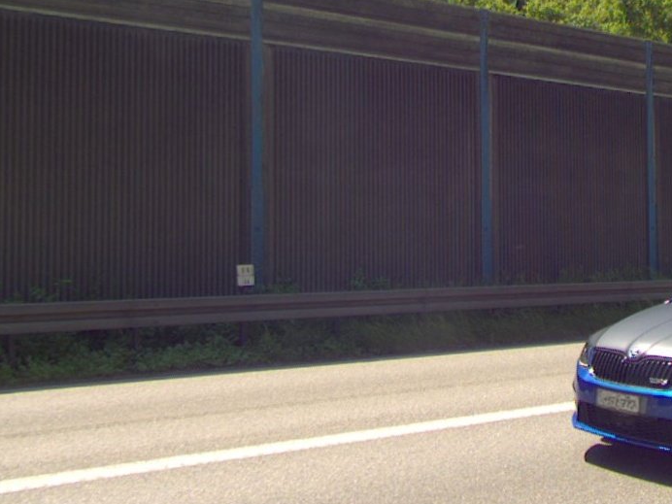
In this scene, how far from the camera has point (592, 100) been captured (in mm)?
16505

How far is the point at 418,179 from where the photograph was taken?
14664 mm

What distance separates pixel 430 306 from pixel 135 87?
15.4ft

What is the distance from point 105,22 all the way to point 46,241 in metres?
2.73

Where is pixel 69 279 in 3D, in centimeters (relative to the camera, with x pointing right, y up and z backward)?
(-306, -30, -1161)

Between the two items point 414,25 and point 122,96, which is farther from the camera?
point 414,25

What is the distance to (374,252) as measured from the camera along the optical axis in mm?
14248

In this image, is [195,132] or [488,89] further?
[488,89]

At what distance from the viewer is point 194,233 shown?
12.9 m

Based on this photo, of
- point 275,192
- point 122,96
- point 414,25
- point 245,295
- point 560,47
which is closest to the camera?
point 245,295

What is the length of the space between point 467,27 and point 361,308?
17.6 feet

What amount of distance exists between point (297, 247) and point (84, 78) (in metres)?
3.53

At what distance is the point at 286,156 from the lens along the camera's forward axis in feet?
44.5

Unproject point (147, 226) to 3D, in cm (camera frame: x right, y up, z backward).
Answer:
(-237, 32, -1256)

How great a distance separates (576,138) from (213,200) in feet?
22.2

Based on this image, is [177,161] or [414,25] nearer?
[177,161]

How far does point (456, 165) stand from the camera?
1499 cm

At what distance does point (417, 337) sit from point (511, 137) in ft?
15.1

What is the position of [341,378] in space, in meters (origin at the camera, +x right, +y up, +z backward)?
(0.07, -1.24, -9.96)

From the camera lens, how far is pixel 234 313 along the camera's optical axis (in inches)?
456

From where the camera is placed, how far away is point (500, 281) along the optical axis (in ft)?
49.5

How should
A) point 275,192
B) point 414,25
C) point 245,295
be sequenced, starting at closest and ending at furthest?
1. point 245,295
2. point 275,192
3. point 414,25

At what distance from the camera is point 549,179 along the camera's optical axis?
52.5ft
